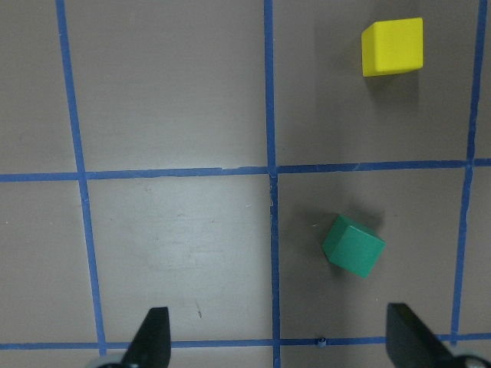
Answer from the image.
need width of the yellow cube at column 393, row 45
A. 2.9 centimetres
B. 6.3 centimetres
B. 6.3 centimetres
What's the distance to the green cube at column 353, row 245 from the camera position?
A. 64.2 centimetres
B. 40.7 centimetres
B. 40.7 centimetres
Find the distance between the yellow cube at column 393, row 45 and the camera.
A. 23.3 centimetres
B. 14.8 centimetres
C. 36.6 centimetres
C. 36.6 centimetres
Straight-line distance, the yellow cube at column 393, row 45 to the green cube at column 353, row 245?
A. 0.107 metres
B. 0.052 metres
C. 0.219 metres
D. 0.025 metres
C. 0.219 metres
